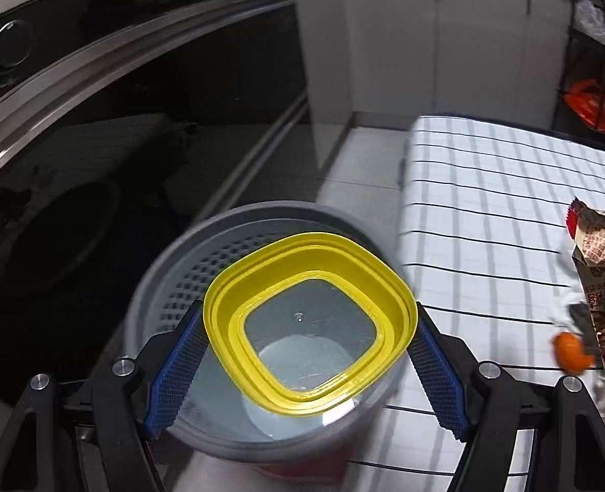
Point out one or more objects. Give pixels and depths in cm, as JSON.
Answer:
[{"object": "grey perforated plastic basket", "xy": [184, 286], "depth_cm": 34.2}]

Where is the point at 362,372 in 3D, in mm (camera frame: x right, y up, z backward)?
(19, -40, -93)

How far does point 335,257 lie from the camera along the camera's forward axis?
13.4cm

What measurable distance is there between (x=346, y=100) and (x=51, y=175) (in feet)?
3.67

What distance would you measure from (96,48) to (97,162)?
125 millimetres

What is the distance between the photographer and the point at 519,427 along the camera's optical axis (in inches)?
2.26

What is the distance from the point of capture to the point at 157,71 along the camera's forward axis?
31.7 centimetres

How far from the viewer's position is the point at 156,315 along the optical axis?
298 millimetres

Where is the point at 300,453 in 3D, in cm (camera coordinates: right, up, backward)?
(-0.2, -13.7, -17.5)

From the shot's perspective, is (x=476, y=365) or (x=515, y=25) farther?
(x=515, y=25)

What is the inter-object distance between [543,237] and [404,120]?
1085 mm

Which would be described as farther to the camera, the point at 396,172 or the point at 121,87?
the point at 396,172

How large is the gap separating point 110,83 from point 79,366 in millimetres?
326

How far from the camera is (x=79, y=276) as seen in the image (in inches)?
11.13

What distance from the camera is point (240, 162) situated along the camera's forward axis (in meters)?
0.55

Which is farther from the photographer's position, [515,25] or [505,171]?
[515,25]

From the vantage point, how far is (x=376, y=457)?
0.18 metres

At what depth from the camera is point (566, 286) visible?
24.1cm
